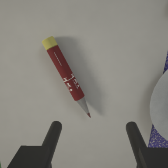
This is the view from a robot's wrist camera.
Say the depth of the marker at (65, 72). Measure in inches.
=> Its depth is about 8.3 in.
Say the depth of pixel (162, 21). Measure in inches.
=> Its depth is about 7.7 in.
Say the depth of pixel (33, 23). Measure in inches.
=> Its depth is about 8.3 in.
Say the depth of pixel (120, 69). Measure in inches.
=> Its depth is about 8.7 in.
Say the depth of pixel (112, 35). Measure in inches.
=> Its depth is about 8.1 in.
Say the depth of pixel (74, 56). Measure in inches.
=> Its depth is about 8.7 in.
